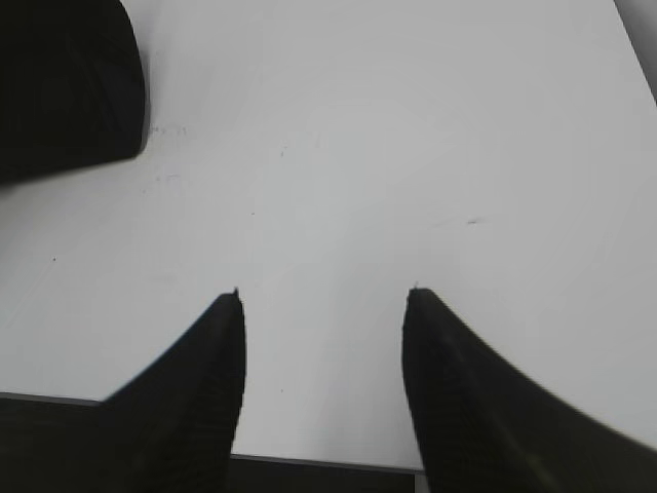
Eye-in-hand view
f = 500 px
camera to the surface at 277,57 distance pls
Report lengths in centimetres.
Estimated at 49.4 centimetres.
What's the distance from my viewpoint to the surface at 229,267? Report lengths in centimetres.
Depth: 37.2 centimetres.
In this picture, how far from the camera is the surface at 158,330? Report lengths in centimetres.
Close to 34.7 centimetres.
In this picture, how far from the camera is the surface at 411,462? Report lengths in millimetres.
299 millimetres, roughly.
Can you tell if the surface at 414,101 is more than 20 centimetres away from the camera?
Yes
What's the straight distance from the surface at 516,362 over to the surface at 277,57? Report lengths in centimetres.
About 34.9 centimetres apart.
